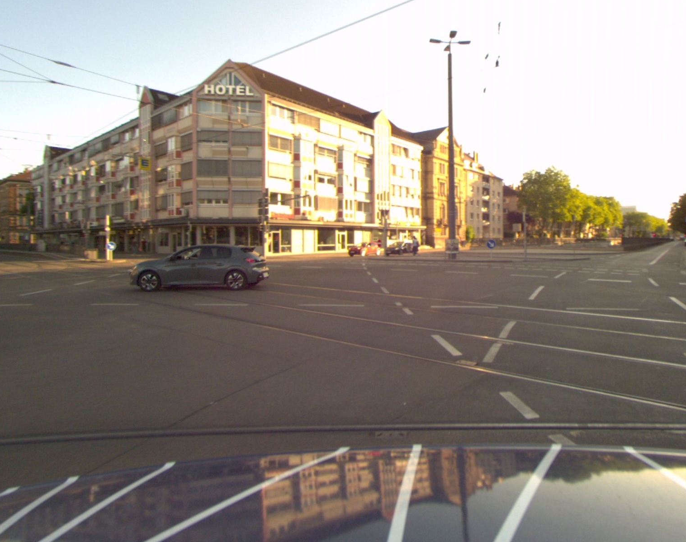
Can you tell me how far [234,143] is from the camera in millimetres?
42918

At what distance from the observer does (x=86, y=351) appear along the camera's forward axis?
7.13 meters

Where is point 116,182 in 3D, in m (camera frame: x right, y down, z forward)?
(-29.27, -12.07, 60.76)

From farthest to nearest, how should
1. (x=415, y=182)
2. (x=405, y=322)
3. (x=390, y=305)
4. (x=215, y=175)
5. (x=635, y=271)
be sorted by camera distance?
(x=415, y=182)
(x=215, y=175)
(x=635, y=271)
(x=390, y=305)
(x=405, y=322)

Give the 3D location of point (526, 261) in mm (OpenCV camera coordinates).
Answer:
(11735, -584, 24579)

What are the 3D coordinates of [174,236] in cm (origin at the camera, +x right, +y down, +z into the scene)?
(-1771, -397, 4899)

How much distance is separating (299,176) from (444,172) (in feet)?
101

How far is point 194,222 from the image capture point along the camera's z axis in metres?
43.4

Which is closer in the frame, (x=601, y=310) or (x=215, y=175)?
(x=601, y=310)

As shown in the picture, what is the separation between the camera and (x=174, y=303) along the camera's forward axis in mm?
11986

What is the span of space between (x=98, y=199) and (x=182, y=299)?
6303 centimetres

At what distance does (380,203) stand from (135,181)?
30.6m

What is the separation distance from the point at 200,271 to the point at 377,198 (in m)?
44.1

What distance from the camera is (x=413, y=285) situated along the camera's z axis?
14.2 m

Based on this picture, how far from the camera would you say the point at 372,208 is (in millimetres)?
55834

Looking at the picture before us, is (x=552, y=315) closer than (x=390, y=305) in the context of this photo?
Yes

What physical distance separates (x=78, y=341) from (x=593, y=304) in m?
10.5

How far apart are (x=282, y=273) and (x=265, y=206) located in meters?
21.5

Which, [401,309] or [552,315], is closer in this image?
[552,315]

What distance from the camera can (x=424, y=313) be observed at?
30.0ft

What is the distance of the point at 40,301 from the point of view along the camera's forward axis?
1312cm

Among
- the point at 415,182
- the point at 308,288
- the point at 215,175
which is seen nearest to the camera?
the point at 308,288

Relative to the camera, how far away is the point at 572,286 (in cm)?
1274
